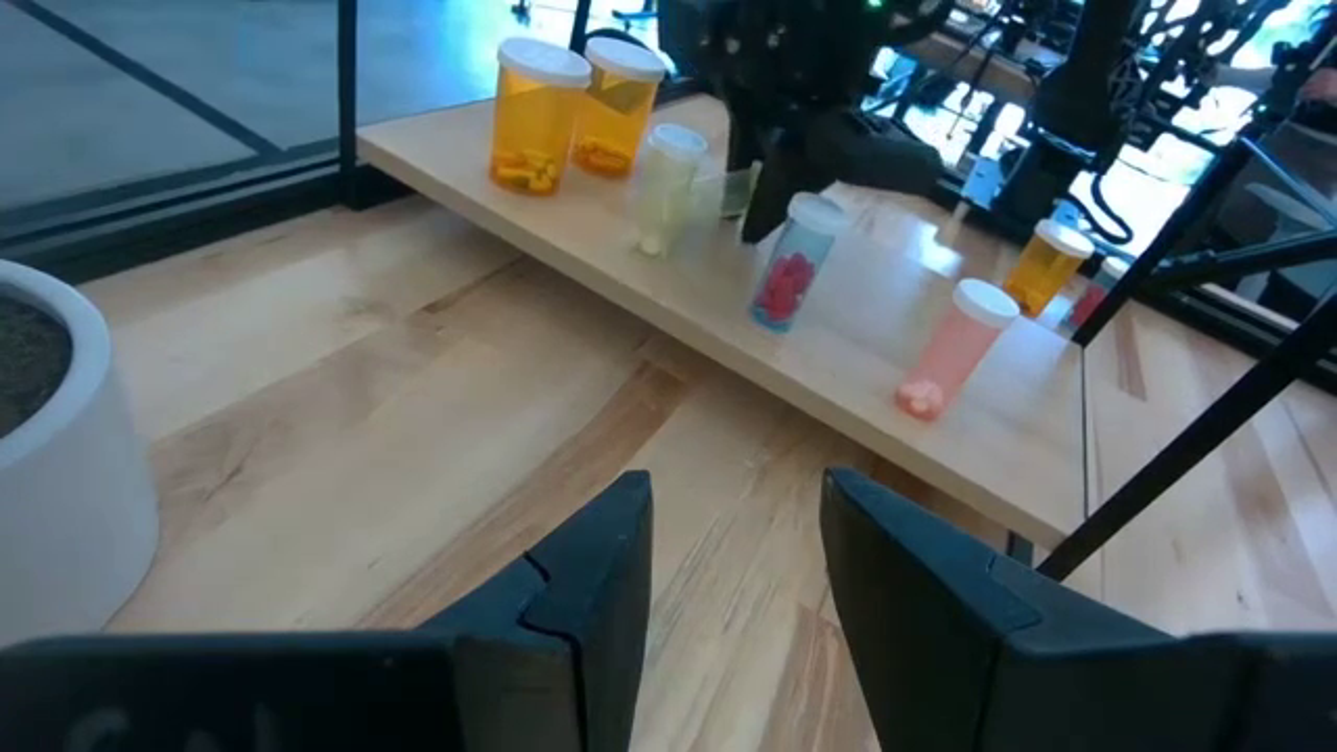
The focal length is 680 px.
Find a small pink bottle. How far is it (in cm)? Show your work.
Pixel: (982, 312)
Edges: (903, 410), (997, 287)
Span in the image = sqrt((997 - 903)^2 + (410 - 287)^2) = 155 px
Real span: about 6.5 cm
Depth = focal length * real span / span in the image = 680 * 6.5 / 155 = 28.5 cm
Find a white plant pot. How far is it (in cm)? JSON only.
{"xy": [76, 479], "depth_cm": 15.5}
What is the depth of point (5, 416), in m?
0.182
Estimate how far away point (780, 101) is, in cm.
31.4
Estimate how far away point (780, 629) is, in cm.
25.0
